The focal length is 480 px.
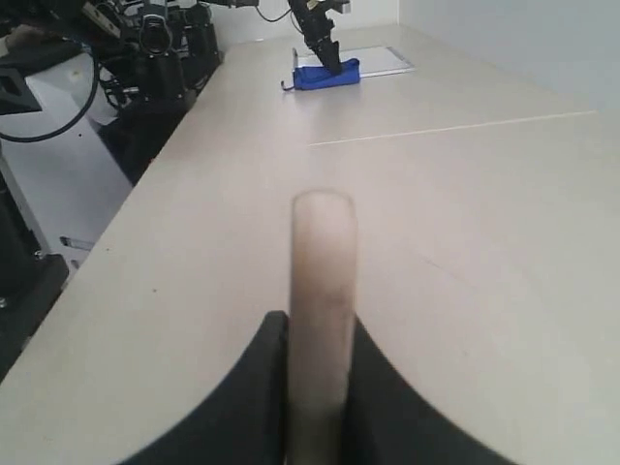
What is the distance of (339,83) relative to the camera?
3.573 ft

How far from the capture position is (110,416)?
319 mm

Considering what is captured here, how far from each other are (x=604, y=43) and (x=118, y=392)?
30.17 inches

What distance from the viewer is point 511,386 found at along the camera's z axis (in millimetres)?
307

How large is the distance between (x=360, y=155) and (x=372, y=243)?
0.246 metres

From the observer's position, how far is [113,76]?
1070 mm

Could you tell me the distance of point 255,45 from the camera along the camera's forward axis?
181.1 centimetres

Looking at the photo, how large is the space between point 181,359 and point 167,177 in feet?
1.269

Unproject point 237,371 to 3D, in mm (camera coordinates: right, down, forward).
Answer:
(-13, 29, 89)

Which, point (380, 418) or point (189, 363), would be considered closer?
point (380, 418)

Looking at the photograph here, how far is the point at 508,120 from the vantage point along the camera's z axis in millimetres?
753

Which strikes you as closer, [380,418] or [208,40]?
[380,418]

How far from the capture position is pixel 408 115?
2.717 feet

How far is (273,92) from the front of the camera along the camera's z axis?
1.107m

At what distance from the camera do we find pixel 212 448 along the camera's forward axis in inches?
2.53

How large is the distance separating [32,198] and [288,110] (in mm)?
765

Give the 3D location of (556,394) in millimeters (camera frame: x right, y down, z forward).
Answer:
(153, 112, 298)

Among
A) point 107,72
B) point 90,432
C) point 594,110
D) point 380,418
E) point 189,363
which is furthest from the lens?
point 107,72

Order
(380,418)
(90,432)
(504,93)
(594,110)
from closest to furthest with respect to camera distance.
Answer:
1. (380,418)
2. (90,432)
3. (594,110)
4. (504,93)

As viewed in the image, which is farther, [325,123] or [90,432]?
[325,123]

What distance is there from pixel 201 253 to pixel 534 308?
31.1 centimetres

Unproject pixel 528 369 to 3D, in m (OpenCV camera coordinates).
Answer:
(0.145, 0.103, 0.317)

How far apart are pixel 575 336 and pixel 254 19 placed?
71.39 inches
